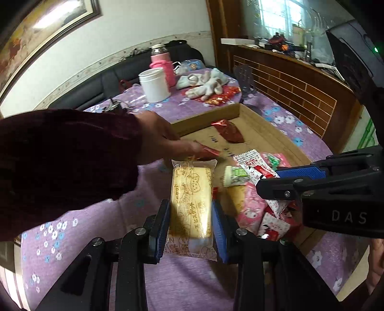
1. Looking at this photo, is the point at x=259, y=246 or the point at x=211, y=257 farther from where the picture was taken?
[A] the point at x=211, y=257 [B] the point at x=259, y=246
A
2. Please tell me the depth of the biscuit pack @ x=191, y=191 as seen from the camera.
[A] 122.9 centimeters [B] 12.4 centimeters [C] 26.7 centimeters [D] 57.3 centimeters
B
3. Which is the more distant of the point at x=292, y=76 and the point at x=289, y=108?
[A] the point at x=289, y=108 [B] the point at x=292, y=76
A
4. From this vantage point, how far off is the point at x=223, y=134?
[A] 4.4 centimeters [B] 26.2 centimeters [C] 14.5 centimeters [D] 8.0 centimeters
B
